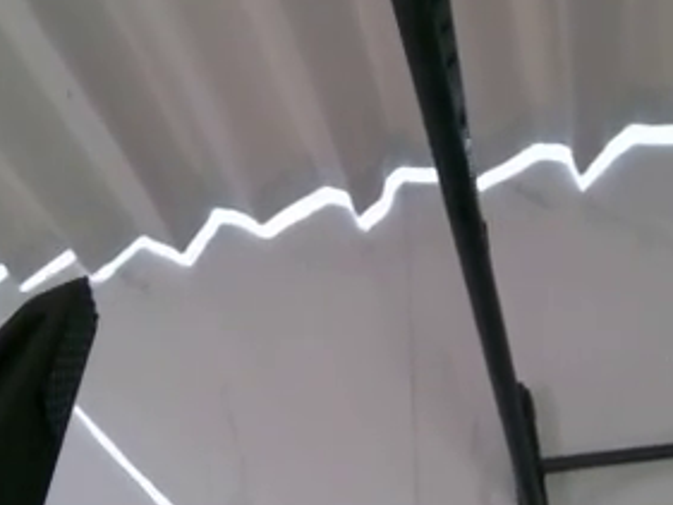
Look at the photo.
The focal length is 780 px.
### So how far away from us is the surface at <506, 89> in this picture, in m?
Roughly 1.31 meters

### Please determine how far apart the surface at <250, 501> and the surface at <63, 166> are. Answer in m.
Roughly 0.65 meters

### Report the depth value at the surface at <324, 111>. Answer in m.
Roughly 1.28 meters

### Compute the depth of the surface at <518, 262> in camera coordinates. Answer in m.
Roughly 1.28 meters

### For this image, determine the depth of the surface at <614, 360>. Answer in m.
Roughly 1.11 meters

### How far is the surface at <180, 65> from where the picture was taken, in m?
Roughly 1.23 meters

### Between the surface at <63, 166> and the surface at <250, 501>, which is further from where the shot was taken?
The surface at <63, 166>

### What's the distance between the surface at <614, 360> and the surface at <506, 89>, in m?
Roughly 0.47 meters

